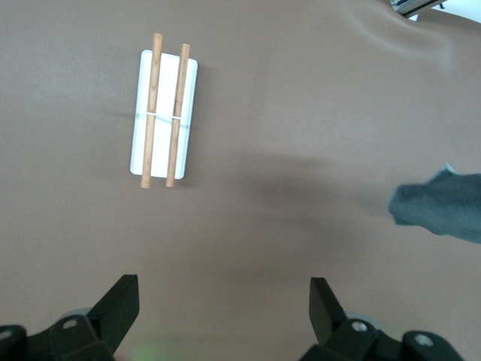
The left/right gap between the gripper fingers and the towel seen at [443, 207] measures 28 cm to the right.
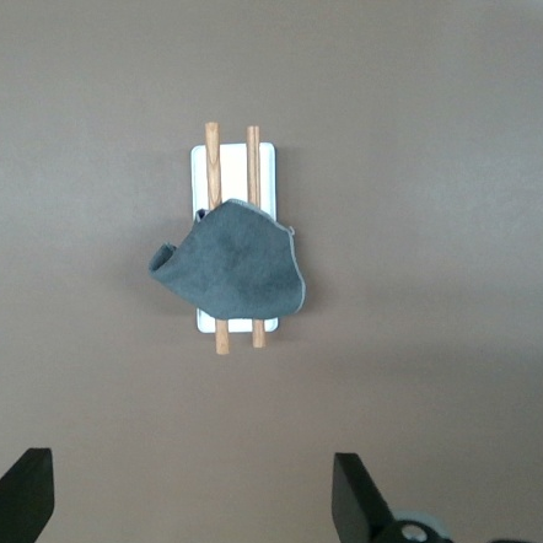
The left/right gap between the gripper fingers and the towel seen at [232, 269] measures 2 cm to the right.
